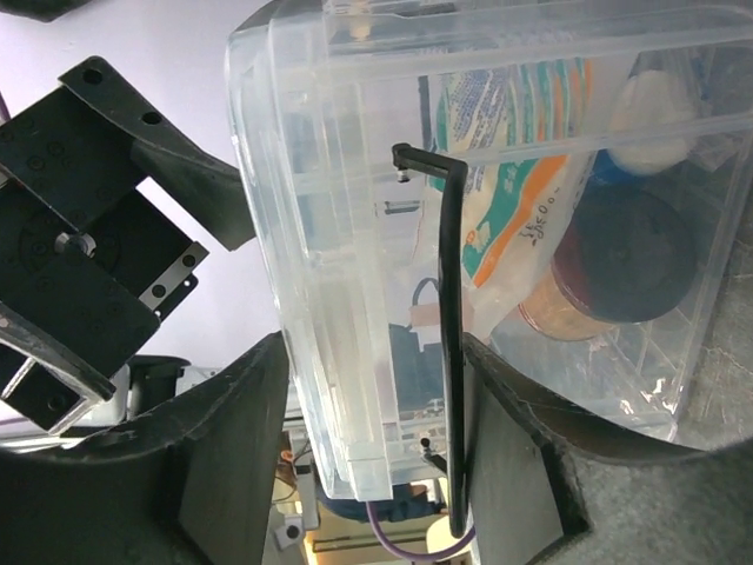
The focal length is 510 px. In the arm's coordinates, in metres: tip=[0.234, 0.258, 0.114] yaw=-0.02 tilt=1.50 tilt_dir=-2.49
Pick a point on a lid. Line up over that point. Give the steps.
Lid: at (625, 256)
Spot straight below the gripper: (736, 308)
Gap right in the picture ≈ -0.019 m
Gap up in the picture ≈ -0.002 m
Picture right, in the arm's axes = (cos(yaw), sin(yaw)) = (cos(-0.02), sin(-0.02)) = (1.000, -0.020)
Picture up, in the arm's axes = (-sin(yaw), cos(yaw)) = (0.020, 1.000)
Move = gap right × picture right + gap up × picture up = -0.019 × (1.000, -0.020) + (-0.002) × (0.020, 1.000) = (-0.019, -0.002) m
Target = tip + move = (0.234, 0.258) + (-0.019, -0.002) = (0.215, 0.256) m
Distance to move = √((-0.019)² + (-0.002)²) = 0.019 m
Lined up before the move (within 0.02 m)? 0.019 < 0.02, so yes
